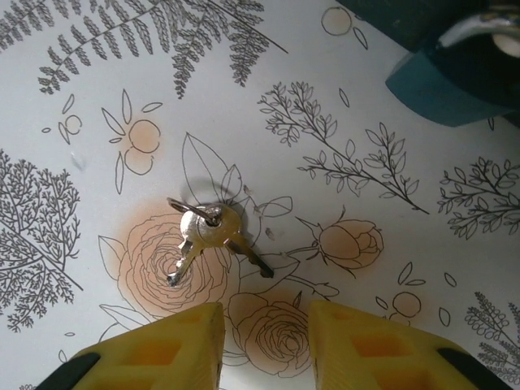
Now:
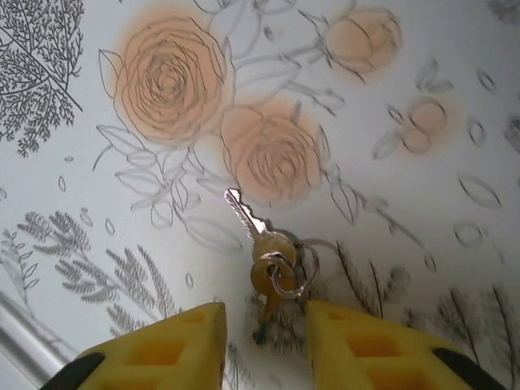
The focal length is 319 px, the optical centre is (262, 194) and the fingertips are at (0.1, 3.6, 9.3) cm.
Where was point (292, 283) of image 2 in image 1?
out of view
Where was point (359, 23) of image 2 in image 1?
[347, 230]
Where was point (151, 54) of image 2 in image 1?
[155, 243]
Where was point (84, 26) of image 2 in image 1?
[80, 212]
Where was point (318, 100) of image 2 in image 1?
[315, 289]
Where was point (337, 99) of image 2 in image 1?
[332, 289]
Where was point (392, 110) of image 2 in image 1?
[378, 298]
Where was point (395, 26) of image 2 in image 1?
[377, 233]
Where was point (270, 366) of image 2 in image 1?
out of view
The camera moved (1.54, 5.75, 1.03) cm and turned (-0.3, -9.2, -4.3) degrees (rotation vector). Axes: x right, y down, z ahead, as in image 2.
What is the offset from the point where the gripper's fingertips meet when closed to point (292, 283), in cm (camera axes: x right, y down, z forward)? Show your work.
Match in image 1: out of view, so can't triangulate
Depth by eye ≈ 9.3 cm
Right of the camera = (x − centre x) × depth / focal length = (292 − 262) × 9.3 / 319 = 0.9 cm
Down from the camera = (y − centre y) × depth / focal length = (283 − 194) × 9.3 / 319 = 2.6 cm
Offset = (right, down, depth) − fingertips = (0.9, 2.6, 9.3) − (0.1, 3.6, 9.3) = (0.8, -1.0, 0.0) cm
Between the fingers? yes
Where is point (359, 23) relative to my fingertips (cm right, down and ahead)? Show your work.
Match in image 1: (347, 230)
Lens distortion: small
Corrected for the turn = (347, 230) rotated by (0.3, 9.2, 4.3) degrees = (402, 239)
Shift in y = 239 − 23 = 216 px
Pixels from centre = 239 − 194 = 45 px
Depth = (focal length × move down − pixels from centre × move ahead) / shift = (319 × 5.75 − 45 × 1.03) / 216 = (1834.25 − 46.35) / 216 = 1787.9 / 216 = 8.3 cm
Right of the camera = (x − centre x) × depth / focal length = (359 − 262) × 8.3 / 319 = 2.5 cm
Down from the camera = (y − centre y) × depth / focal length = (23 − 194) × 8.3 / 319 = -4.4 cm
Offset = (right, down, depth) − fingertips = (2.5, -4.4, 8.3) − (0.1, 3.6, 9.3) = (2.4, -8.0, -1.0) cm
Between the fingers? no
